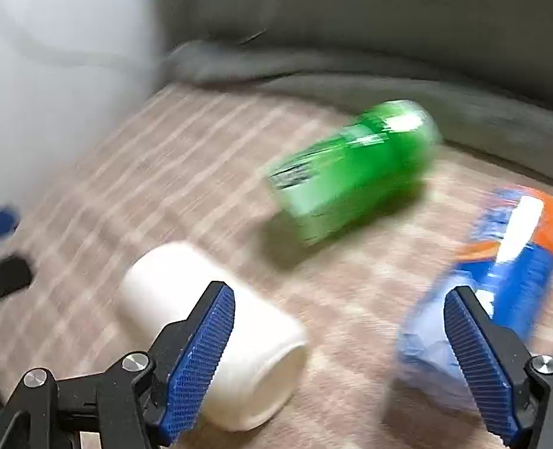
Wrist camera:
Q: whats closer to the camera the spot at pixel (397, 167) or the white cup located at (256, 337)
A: white cup located at (256, 337)
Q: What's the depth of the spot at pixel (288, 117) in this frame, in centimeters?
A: 37.5
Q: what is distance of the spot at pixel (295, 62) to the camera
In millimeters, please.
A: 377
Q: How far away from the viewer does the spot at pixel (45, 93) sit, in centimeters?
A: 41.5
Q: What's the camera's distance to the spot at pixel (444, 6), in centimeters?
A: 24.5
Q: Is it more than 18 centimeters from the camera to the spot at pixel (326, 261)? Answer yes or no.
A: Yes.
